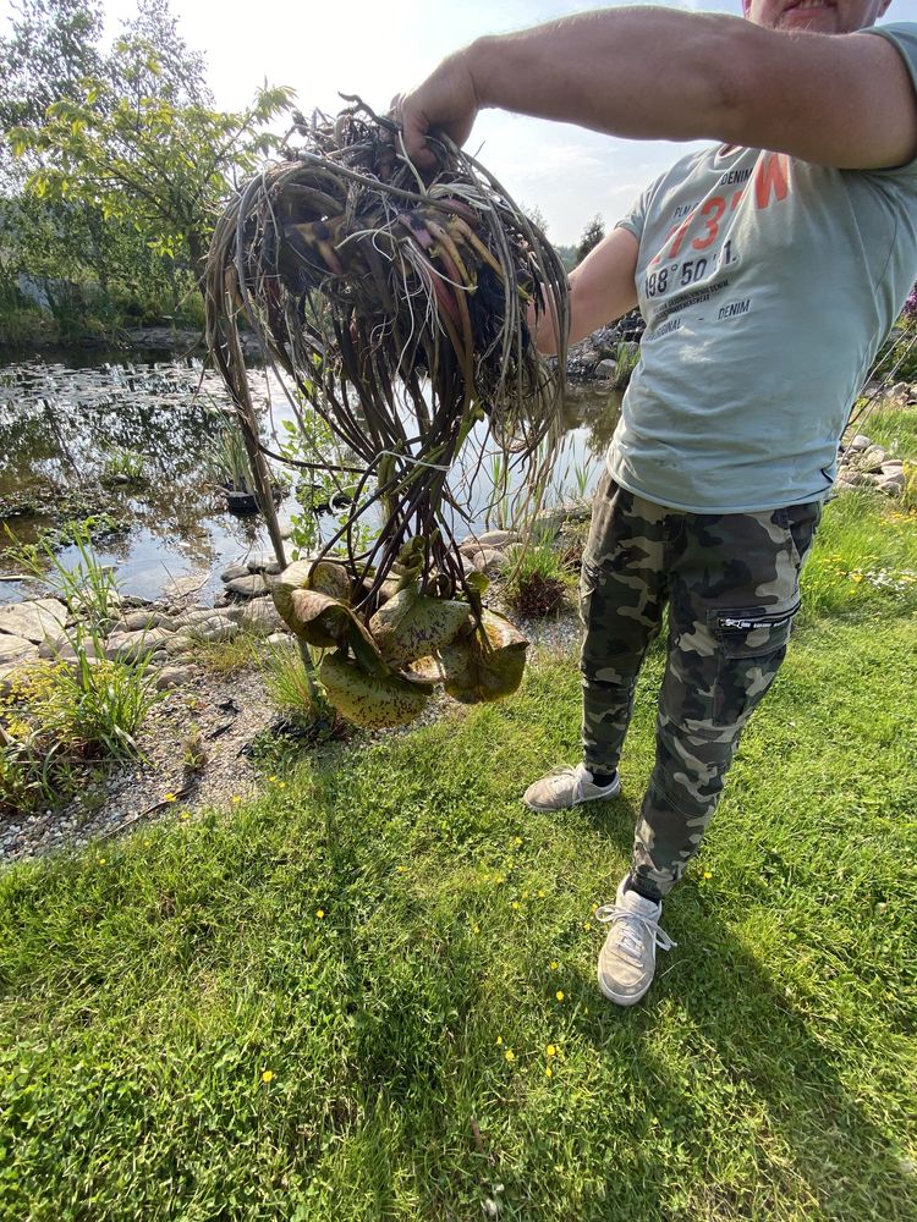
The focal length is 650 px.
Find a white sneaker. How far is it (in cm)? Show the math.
Location: (630, 946)
Edge pixels: (624, 1005), (626, 879)
Size in the image = √((626 − 624)² + (1005 − 879)²) = 126 px
Physical size ≈ 25.5 cm
Depth = focal length × physical size ÷ size in the image = 650 × 25.5 ÷ 126 = 131.5 cm
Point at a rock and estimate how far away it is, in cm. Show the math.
Location: (202, 633)
Edge pixels: (165, 647), (235, 623)
Size in the image = √((235 − 165)² + (647 − 623)²) = 74 px
Physical size ≈ 27.7 cm
Depth = focal length × physical size ÷ size in the image = 650 × 27.7 ÷ 74 = 243.3 cm
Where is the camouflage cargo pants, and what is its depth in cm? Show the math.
Location: (701, 660)
Edge pixels: (649, 891), (701, 517)
Size in the image = √((701 − 649)² + (891 − 517)²) = 378 px
Physical size ≈ 66.4 cm
Depth = focal length × physical size ÷ size in the image = 650 × 66.4 ÷ 378 = 114.2 cm
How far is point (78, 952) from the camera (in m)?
1.299
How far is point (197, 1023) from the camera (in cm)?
120.8
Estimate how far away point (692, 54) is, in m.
0.663
